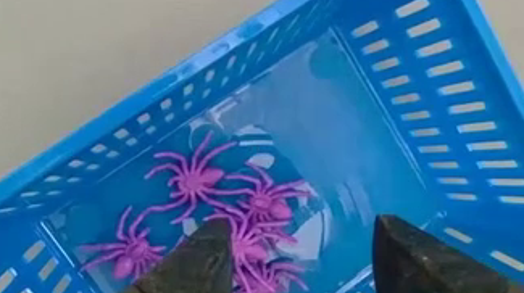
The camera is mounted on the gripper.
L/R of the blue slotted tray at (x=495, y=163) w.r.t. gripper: right
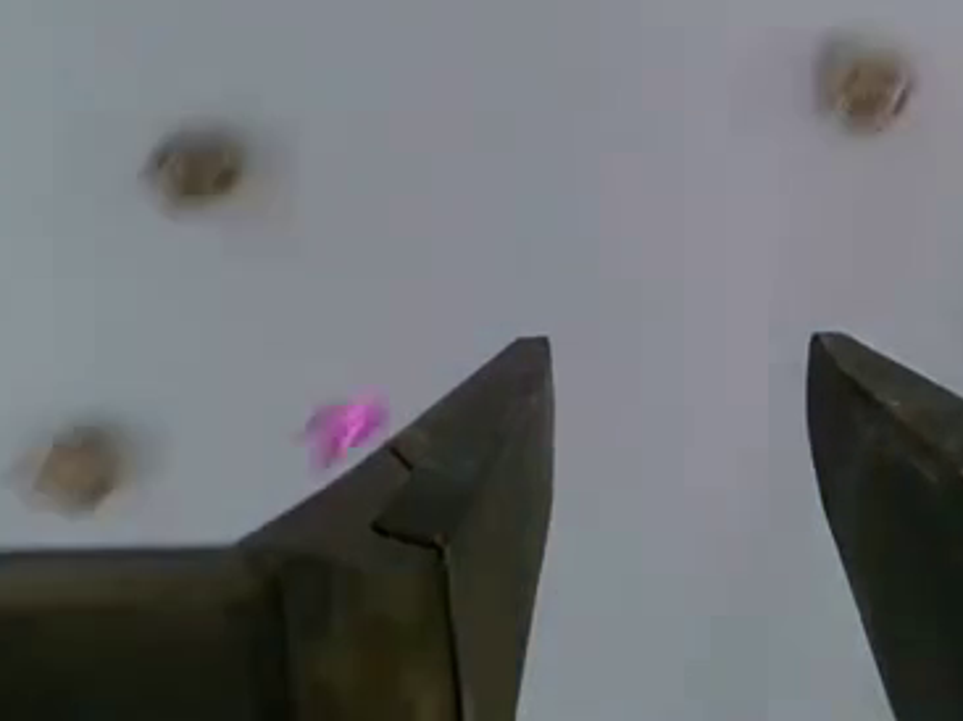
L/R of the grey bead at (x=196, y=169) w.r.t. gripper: left
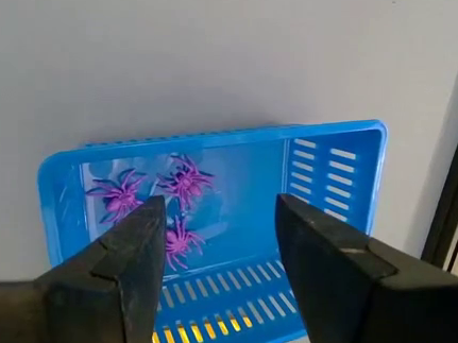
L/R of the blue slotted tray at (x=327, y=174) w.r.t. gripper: right
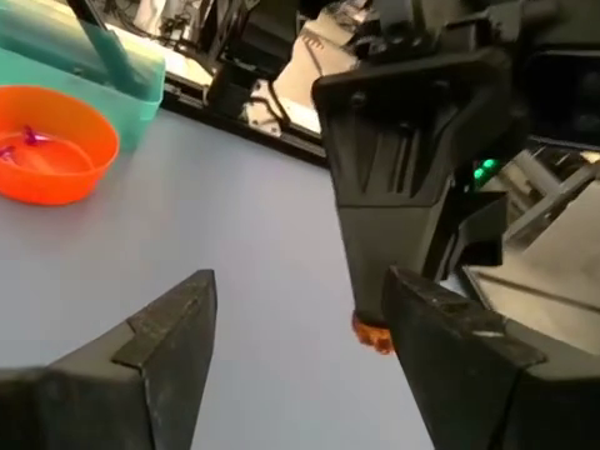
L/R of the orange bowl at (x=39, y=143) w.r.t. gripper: left
